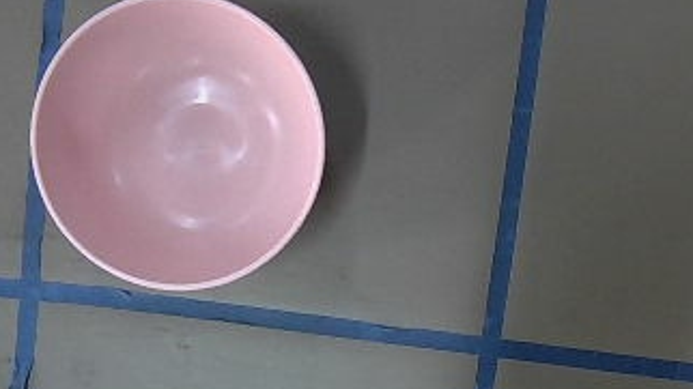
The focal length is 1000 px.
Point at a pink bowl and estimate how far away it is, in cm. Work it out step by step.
Pixel: (177, 119)
Edge pixels: (31, 140), (323, 140)
Apparent size = 323 − 31 = 292 px
Real size ≈ 13.5 cm
Distance = focal length × real size ÷ apparent size = 1000 × 13.5 ÷ 292 = 46.2 cm
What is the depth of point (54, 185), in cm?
46.5
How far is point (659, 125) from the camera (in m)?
0.504
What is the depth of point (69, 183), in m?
0.474
